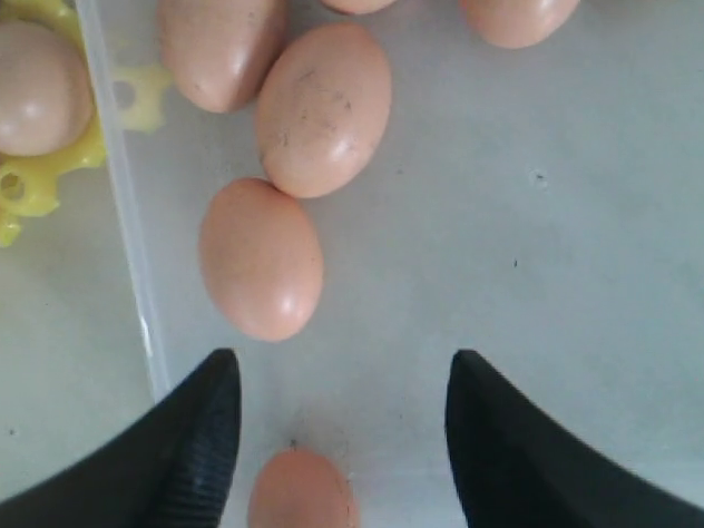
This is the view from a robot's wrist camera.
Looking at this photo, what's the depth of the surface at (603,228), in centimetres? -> Around 20.0 centimetres.
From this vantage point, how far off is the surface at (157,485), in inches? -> Close to 2.8 inches.
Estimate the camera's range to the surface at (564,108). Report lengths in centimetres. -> I'd estimate 19.4 centimetres.
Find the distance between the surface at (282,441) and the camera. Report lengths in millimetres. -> Around 238 millimetres.
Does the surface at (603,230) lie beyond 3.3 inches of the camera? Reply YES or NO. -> YES.
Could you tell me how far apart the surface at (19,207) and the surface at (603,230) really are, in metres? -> Best guess: 0.208 metres.
